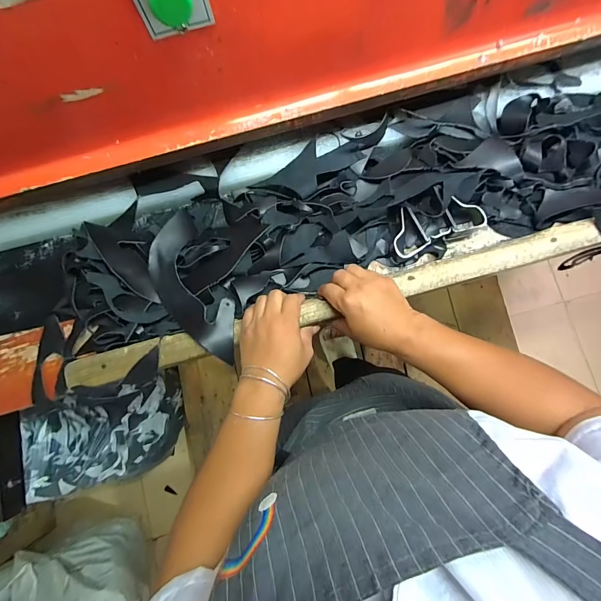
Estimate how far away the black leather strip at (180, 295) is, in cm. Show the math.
Endpoints: (163, 225), (231, 365)
True size ≈ 21.4 cm
Size in pixels = √((231 − 163)² + (365 − 225)²) = 156 px
Focal length ≈ 330 px
Depth = focal length × true size / size in pixels = 330 × 21.4 / 156 = 45.3 cm
